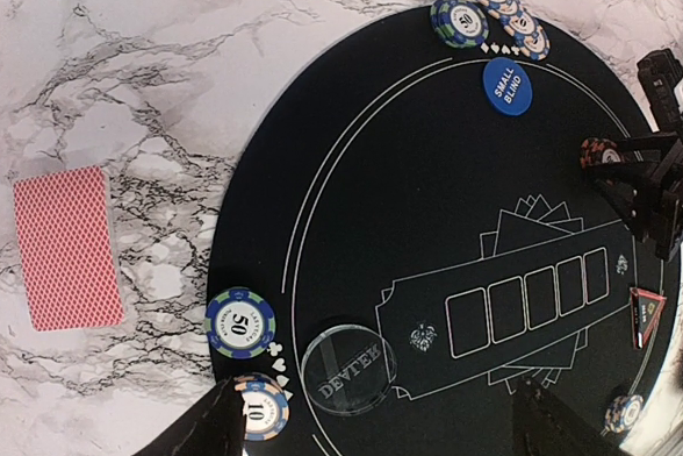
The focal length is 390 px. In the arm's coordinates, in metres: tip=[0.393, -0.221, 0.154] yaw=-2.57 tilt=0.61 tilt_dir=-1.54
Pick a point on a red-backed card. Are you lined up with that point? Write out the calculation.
Red-backed card: pixel (70, 273)
Spot straight below the gripper: (298, 307)
Gap right in the picture ≈ -0.136 m
Gap up in the picture ≈ 0.022 m
Picture right, in the arm's axes = (cos(yaw), sin(yaw)) = (cos(-2.57), sin(-2.57)) = (-0.841, -0.541)
Picture up, in the arm's axes = (-sin(yaw), cos(yaw)) = (0.541, -0.841)
Move = gap right × picture right + gap up × picture up = -0.136 × (-0.841, -0.541) + 0.022 × (0.541, -0.841) = (0.126, 0.055) m
New position = tip + move = (0.393, -0.221) + (0.126, 0.055) = (0.519, -0.166) m
Length of the move = √(0.126² + 0.055²) = 0.137 m
Lined up (within 0.02 m)? 0.137 ≥ 0.02, so no
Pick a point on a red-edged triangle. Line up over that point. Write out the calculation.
Red-edged triangle: pixel (648, 305)
Spot straight below the gripper: (298, 307)
Gap right in the picture ≈ 0.347 m
Gap up in the picture ≈ -0.044 m
Picture right, in the arm's axes = (cos(yaw), sin(yaw)) = (cos(-2.57), sin(-2.57)) = (-0.841, -0.541)
Picture up, in the arm's axes = (-sin(yaw), cos(yaw)) = (0.541, -0.841)
Move = gap right × picture right + gap up × picture up = 0.347 × (-0.841, -0.541) + (-0.044) × (0.541, -0.841) = (-0.316, -0.151) m
New position = tip + move = (0.393, -0.221) + (-0.316, -0.151) = (0.077, -0.372) m
Length of the move = √((-0.316)² + (-0.151)²) = 0.350 m
Lined up before moving (within 0.02 m)? 0.350 ≥ 0.02, so no
